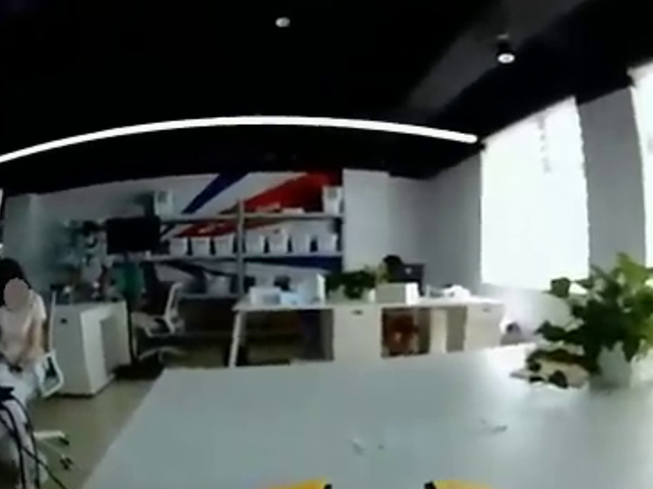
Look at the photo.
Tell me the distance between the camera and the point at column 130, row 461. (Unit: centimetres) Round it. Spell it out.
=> forty-eight centimetres
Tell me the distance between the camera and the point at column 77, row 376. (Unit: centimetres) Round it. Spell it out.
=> two hundred seventy-three centimetres
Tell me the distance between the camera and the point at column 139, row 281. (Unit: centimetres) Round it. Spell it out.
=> three hundred seventy-three centimetres
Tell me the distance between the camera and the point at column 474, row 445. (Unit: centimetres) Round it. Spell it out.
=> fifty-three centimetres
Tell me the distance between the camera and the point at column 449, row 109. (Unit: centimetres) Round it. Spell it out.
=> four hundred three centimetres
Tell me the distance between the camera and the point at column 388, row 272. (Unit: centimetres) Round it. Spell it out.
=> three hundred ninety-two centimetres
